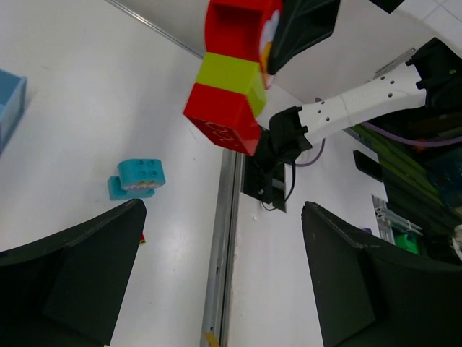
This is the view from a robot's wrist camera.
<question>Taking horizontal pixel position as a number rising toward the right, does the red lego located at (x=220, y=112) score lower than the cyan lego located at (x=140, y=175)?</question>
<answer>no</answer>
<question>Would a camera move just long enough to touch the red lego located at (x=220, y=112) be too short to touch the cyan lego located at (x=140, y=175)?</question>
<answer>yes</answer>
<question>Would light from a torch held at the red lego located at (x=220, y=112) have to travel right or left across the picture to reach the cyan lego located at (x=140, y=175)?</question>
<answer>left</answer>
